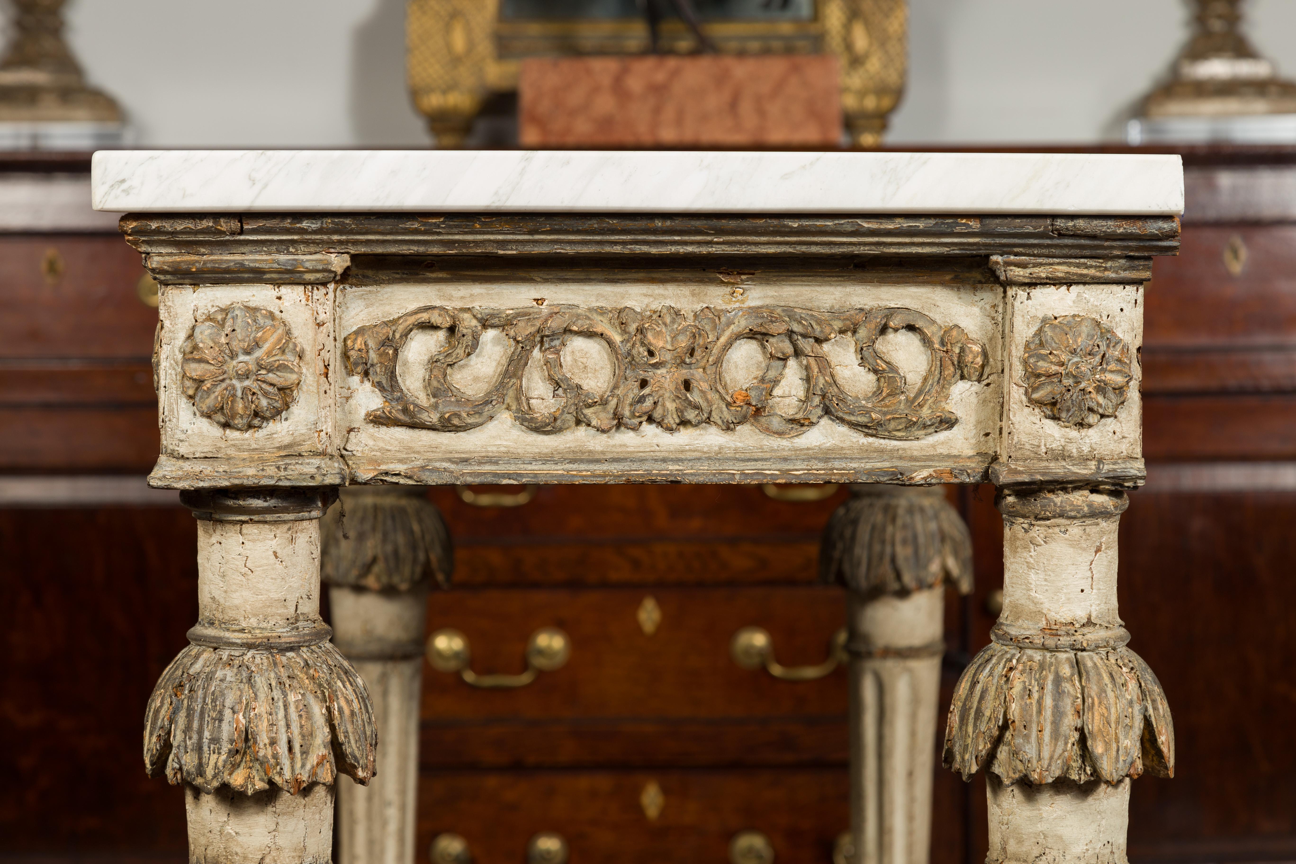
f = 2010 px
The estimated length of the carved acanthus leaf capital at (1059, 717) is ten centimetres.
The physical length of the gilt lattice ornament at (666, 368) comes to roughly twenty-eight centimetres.
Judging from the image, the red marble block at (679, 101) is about twenty-two centimetres long.
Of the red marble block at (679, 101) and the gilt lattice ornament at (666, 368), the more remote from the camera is the red marble block.
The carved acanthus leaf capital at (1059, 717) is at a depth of eighty-nine centimetres.
